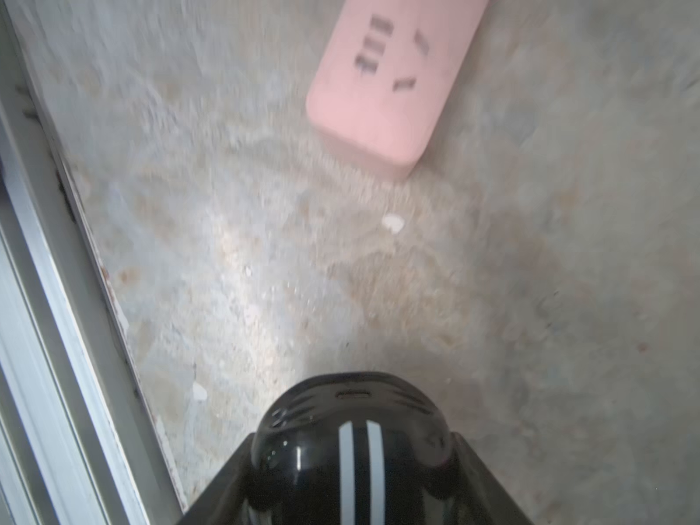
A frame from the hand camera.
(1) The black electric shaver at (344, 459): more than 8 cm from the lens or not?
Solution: No
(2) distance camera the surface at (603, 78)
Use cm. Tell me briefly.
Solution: Looks like 12.9 cm.
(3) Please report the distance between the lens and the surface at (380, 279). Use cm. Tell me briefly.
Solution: Its depth is about 12.9 cm.
